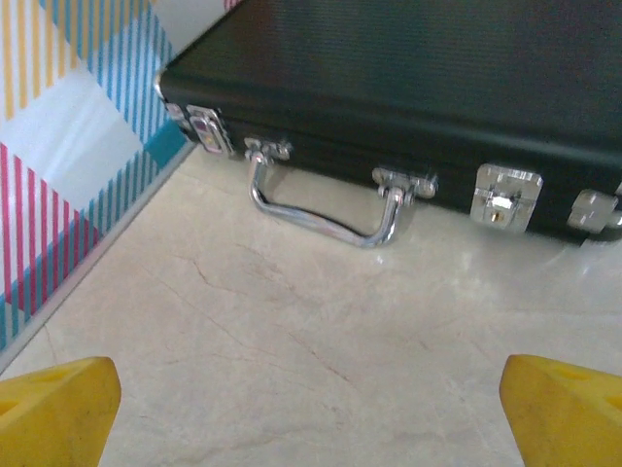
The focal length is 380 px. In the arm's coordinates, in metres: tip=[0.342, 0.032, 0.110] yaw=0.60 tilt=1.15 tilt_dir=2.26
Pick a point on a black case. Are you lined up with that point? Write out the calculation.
Black case: pixel (408, 88)
Where the gripper would land if it went straight down: (350, 449)
Gap right in the picture ≈ 0.051 m
Gap up in the picture ≈ 0.153 m
Picture right, in the arm's axes = (cos(yaw), sin(yaw)) = (cos(0.60), sin(0.60)) = (0.825, 0.565)
Picture up, in the arm's axes = (-sin(yaw), cos(yaw)) = (-0.565, 0.825)
Move = gap right × picture right + gap up × picture up = 0.051 × (0.825, 0.565) + 0.153 × (-0.565, 0.825) = (-0.044, 0.155) m
New position = tip + move = (0.342, 0.032) + (-0.044, 0.155) = (0.298, 0.187) m
Length of the move = √((-0.044)² + 0.155²) = 0.161 m
Lined up (within 0.02 m)? 0.161 ≥ 0.02, so no
